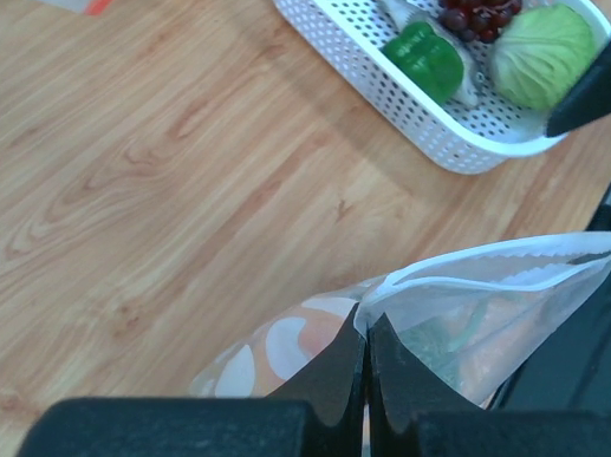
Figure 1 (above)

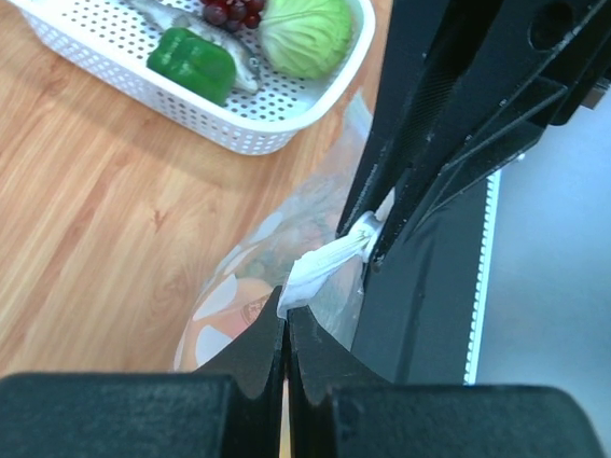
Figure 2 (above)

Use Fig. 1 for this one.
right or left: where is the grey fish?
Right
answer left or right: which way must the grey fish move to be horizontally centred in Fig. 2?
Right
